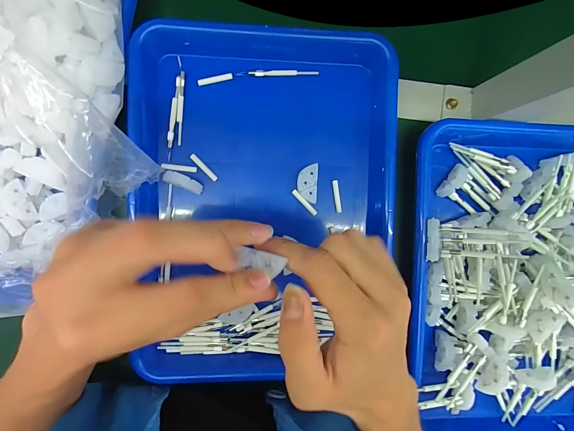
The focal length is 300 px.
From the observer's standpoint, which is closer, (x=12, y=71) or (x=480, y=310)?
(x=12, y=71)

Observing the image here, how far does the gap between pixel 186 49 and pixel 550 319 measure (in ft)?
1.40

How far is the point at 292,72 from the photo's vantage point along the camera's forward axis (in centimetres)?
30.0

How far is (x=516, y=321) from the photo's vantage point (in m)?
0.29

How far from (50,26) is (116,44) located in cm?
4.3

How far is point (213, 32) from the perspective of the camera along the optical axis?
28.6cm

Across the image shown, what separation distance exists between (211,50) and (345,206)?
0.20 meters

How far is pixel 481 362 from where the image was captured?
297 mm

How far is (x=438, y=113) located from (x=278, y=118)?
0.17m

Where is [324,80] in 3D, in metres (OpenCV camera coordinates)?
(0.038, -0.136, 0.303)

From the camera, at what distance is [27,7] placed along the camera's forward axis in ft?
0.72

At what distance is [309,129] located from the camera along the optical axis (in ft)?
1.01

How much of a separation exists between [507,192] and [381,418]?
251mm

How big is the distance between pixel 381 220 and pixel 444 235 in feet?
0.20

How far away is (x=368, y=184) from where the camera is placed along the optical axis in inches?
12.29

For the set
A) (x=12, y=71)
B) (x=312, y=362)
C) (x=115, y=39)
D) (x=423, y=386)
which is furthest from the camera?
(x=423, y=386)

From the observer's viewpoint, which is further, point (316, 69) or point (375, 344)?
point (316, 69)

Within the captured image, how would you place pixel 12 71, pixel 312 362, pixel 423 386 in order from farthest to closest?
pixel 423 386
pixel 12 71
pixel 312 362

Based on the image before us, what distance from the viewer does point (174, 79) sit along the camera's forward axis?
0.953ft

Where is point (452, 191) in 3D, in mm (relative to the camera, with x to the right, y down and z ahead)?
(166, -25, 304)

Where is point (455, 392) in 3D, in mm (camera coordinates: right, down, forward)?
(166, 175, 298)

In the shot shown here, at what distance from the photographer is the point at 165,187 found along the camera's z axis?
11.75 inches

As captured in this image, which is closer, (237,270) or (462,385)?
(237,270)
